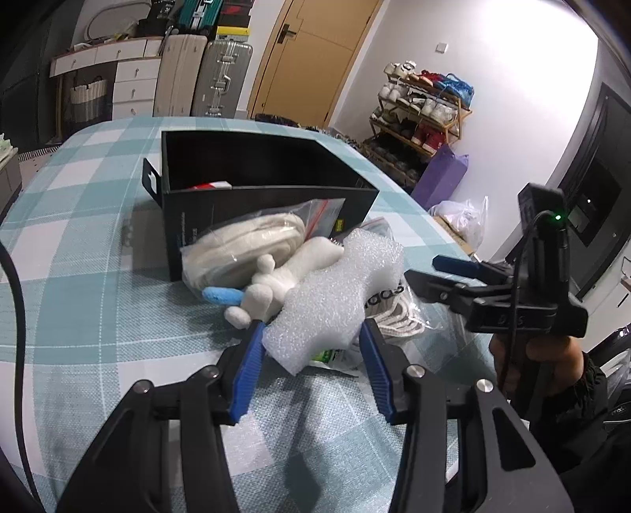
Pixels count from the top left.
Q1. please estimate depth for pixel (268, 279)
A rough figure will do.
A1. About 14 cm

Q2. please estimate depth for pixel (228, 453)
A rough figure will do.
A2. About 9 cm

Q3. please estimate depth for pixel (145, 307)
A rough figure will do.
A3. About 13 cm

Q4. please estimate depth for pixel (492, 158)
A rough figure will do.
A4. About 110 cm

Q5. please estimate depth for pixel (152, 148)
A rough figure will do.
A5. About 28 cm

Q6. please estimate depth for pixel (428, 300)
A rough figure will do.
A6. About 16 cm

